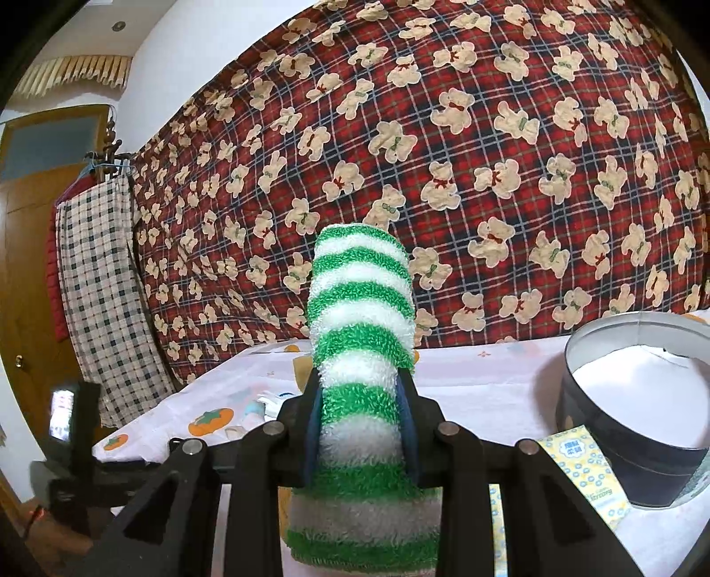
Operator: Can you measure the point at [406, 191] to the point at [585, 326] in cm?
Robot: About 32.2 cm
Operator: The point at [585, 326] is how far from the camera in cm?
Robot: About 25.7 cm
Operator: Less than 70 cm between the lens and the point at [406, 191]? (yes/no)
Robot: Yes
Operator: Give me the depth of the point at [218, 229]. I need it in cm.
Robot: About 57.3 cm
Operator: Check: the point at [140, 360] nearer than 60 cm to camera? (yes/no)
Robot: No
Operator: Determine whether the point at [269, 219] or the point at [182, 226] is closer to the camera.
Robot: The point at [269, 219]
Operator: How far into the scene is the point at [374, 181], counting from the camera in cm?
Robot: About 39.8 cm
